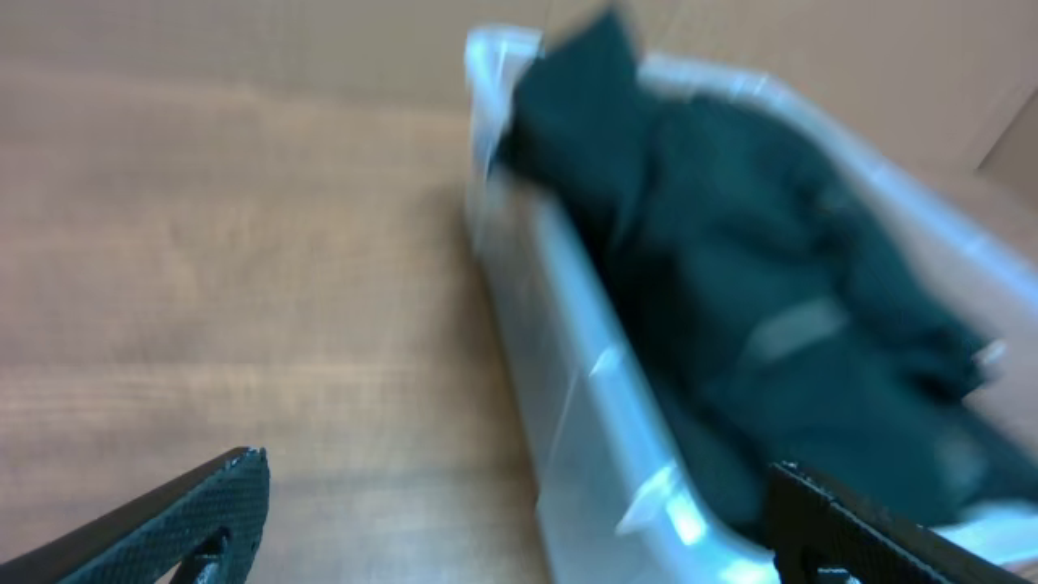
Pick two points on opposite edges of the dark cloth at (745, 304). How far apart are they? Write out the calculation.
True span ~ 22.0 cm
Edges: (539, 61), (933, 525)
Span in the image = sqrt((933 - 539)**2 + (525 - 61)**2) = 609 px
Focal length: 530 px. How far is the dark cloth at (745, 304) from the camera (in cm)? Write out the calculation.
Depth = focal length * true span / span in the image = 530 * 22.0 / 609 = 19.1 cm
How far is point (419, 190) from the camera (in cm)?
46.0
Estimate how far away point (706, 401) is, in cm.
18.3
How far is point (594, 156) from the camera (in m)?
0.203
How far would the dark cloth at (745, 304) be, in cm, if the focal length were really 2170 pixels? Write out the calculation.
Depth = focal length * true span / span in the image = 2170 * 22.0 / 609 = 78.4 cm
